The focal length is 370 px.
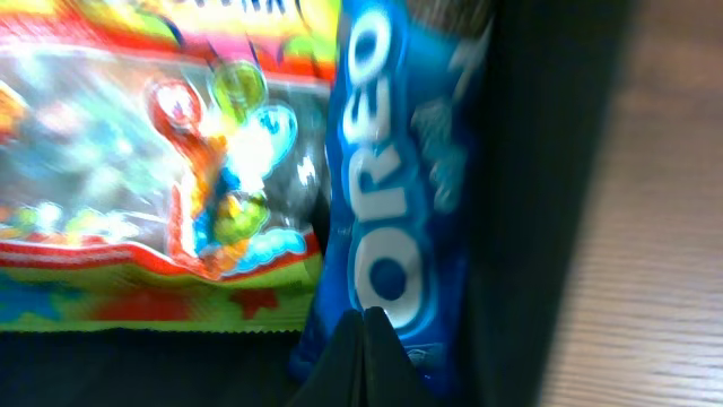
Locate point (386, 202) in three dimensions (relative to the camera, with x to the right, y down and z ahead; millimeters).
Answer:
(8, 0, 106)

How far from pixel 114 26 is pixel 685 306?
241mm

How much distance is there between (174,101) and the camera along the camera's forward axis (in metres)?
0.114

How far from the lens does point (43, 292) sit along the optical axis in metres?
0.123

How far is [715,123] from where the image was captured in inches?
5.49

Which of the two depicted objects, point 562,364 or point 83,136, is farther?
point 562,364

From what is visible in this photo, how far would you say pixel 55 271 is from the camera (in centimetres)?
12.2

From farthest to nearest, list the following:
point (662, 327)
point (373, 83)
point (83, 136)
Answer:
1. point (662, 327)
2. point (83, 136)
3. point (373, 83)

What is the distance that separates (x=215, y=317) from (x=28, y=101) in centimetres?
9.1

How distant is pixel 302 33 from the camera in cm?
11.5

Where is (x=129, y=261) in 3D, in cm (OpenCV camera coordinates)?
(-7.6, 2.0, 12.1)

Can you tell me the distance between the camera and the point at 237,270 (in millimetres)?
126

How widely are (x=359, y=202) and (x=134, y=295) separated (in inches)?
3.43

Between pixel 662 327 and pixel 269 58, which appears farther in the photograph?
pixel 662 327

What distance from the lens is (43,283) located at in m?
0.123

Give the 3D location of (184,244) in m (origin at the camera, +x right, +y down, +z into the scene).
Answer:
(-0.057, 0.014, 0.121)

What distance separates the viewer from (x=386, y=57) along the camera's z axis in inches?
3.68

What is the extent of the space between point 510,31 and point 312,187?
91mm

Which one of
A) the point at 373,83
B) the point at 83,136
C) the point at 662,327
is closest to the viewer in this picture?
the point at 373,83

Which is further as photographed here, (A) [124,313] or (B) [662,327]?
(B) [662,327]

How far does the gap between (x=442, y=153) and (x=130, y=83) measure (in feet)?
0.322

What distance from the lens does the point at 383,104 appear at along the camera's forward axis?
0.097 m

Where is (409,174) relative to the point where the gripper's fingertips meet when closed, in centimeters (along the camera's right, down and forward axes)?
(1.5, -4.3, 0.9)

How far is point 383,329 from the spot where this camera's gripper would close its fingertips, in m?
0.016

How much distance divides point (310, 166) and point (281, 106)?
22 mm

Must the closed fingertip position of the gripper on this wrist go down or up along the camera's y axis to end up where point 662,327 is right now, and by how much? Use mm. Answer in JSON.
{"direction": "down", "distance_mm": 20}

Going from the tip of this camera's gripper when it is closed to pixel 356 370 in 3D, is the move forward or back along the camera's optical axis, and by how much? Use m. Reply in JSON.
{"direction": "back", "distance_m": 0.026}
